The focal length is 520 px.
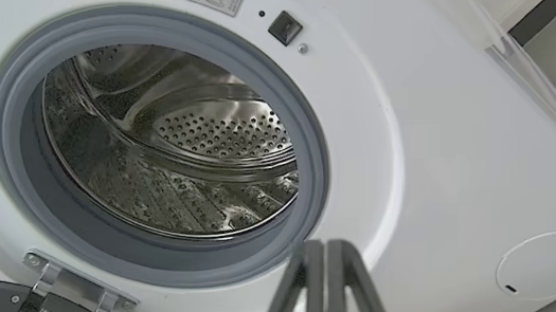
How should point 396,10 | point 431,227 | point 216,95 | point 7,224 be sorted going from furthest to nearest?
point 216,95
point 7,224
point 431,227
point 396,10

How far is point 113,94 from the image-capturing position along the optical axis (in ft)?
3.042

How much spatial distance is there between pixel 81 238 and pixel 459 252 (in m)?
0.428

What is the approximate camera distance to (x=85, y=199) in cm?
65.6

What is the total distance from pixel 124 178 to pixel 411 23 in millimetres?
615

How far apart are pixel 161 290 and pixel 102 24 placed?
0.327 meters

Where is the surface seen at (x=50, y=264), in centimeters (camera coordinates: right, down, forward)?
(-27.0, 13.0, 62.6)

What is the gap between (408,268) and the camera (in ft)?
1.856

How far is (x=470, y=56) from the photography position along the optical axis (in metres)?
0.430

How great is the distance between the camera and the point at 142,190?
904mm

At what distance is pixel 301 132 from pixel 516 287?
31.5 centimetres

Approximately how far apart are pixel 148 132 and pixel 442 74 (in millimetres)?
641

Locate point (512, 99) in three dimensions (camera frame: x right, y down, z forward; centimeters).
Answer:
(20.1, -4.9, 44.9)

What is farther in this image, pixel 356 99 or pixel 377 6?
pixel 356 99

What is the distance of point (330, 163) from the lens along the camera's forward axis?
520 millimetres

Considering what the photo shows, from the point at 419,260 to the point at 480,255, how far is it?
66mm

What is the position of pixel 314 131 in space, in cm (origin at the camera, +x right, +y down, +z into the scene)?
(3.3, -2.3, 50.1)

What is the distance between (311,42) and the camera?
453 mm

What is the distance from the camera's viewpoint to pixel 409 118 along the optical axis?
1.521 feet

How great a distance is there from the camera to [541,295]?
583 millimetres

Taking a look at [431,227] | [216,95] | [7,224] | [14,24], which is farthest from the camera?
[216,95]

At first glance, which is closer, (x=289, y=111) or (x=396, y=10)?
(x=396, y=10)

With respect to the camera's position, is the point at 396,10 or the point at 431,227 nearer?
the point at 396,10
